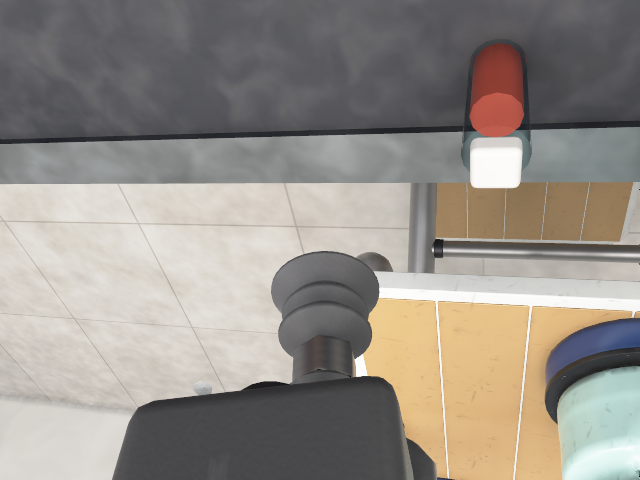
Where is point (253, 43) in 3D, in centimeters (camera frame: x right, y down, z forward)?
(-6.1, -18.1, 54.0)

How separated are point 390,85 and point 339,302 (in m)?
0.448

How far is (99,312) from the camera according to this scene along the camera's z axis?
2.594 metres

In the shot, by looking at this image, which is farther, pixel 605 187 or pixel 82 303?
pixel 82 303

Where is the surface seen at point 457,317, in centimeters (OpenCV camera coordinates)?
(13.8, 7.8, 59.0)

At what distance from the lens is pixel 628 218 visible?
4.799 ft

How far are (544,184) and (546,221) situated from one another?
0.123 m

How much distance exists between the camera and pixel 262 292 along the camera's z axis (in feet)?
7.326

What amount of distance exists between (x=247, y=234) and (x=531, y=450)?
1.416 metres

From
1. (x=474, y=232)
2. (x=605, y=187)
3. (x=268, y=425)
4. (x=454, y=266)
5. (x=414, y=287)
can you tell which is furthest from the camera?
(x=454, y=266)

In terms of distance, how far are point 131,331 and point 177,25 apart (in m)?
2.305

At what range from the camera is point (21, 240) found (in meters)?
2.343

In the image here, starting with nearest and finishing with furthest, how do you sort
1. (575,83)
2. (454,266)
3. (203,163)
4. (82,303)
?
(575,83) → (203,163) → (454,266) → (82,303)

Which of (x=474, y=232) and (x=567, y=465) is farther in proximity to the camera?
(x=474, y=232)

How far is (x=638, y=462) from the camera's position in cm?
47.0

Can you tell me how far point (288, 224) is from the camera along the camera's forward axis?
76.57 inches

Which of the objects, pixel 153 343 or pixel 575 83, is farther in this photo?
pixel 153 343

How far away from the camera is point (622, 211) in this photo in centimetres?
145.0

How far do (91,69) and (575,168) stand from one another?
488 millimetres

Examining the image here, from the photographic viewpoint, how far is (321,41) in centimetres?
52.4

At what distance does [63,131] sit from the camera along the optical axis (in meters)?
0.670

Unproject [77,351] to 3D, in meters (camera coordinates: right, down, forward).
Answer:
(-1.198, 0.551, 2.894)

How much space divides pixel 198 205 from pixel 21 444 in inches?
83.45
